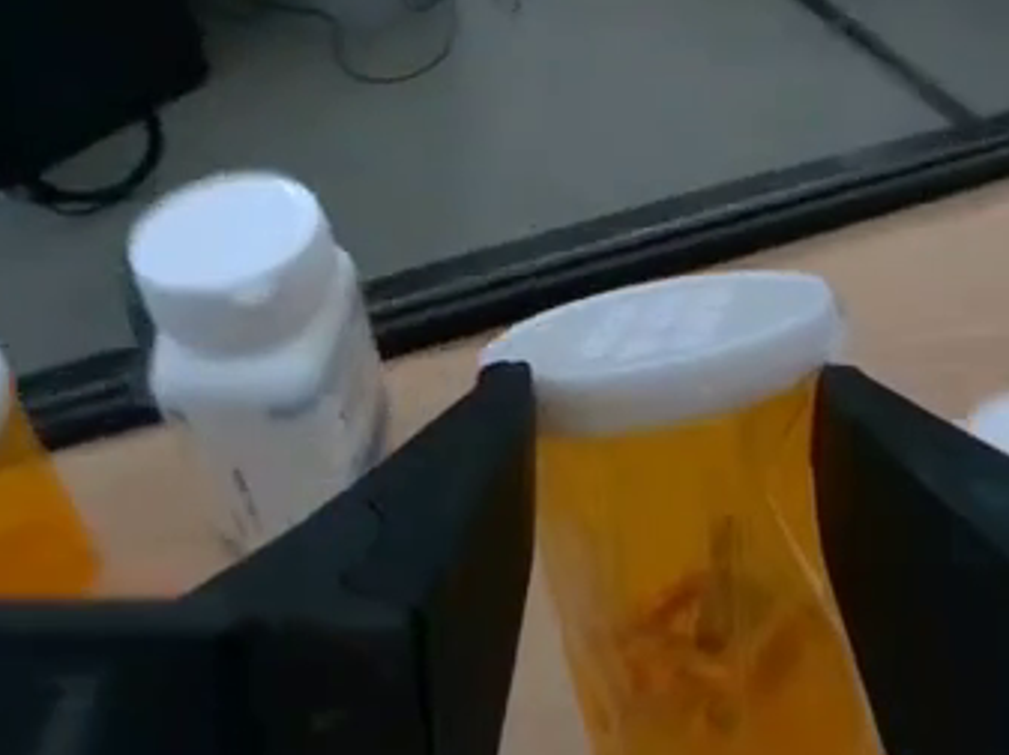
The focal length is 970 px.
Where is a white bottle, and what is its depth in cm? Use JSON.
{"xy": [267, 378], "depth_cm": 19.8}
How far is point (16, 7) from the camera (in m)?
1.966
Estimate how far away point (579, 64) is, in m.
2.412
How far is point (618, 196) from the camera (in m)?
1.983
